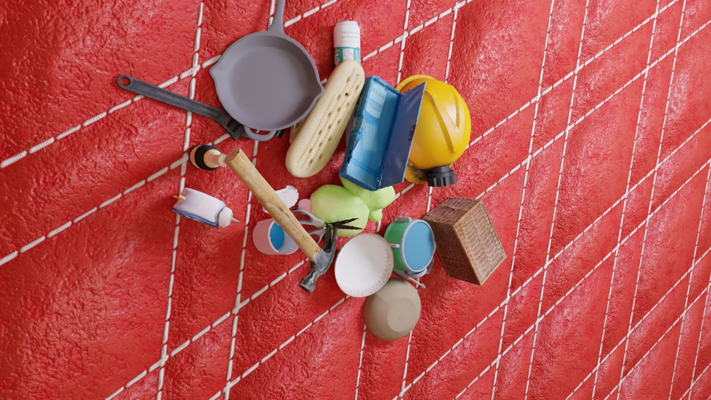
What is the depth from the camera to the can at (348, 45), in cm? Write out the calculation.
Opposite edges: (346, 20), (347, 59)
Actual size parallel to the image plane ~ 8.1 cm
Size in the image = sqrt((347 - 346)**2 + (59 - 20)**2) = 39 px
Focal length ~ 510 px
Distance from the camera = focal length * actual size / size in the image = 510 * 8.1 / 39 = 105.9 cm
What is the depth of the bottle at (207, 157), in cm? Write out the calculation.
Opposite edges: (188, 157), (226, 157)
Actual size parallel to the image plane ~ 6.6 cm
Size in the image = 226 - 188 = 38 px
Distance from the camera = focal length * actual size / size in the image = 510 * 6.6 / 38 = 88.6 cm
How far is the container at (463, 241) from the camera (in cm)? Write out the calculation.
Opposite edges: (446, 199), (483, 283)
Actual size parallel to the image plane ~ 22.3 cm
Size in the image = sqrt((483 - 446)**2 + (283 - 199)**2) = 92 px
Distance from the camera = focal length * actual size / size in the image = 510 * 22.3 / 92 = 123.6 cm
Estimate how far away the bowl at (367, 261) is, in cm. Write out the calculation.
Opposite edges: (364, 233), (364, 297)
Actual size parallel to the image plane ~ 14.2 cm
Size in the image = 297 - 233 = 64 px
Distance from the camera = focal length * actual size / size in the image = 510 * 14.2 / 64 = 113.2 cm
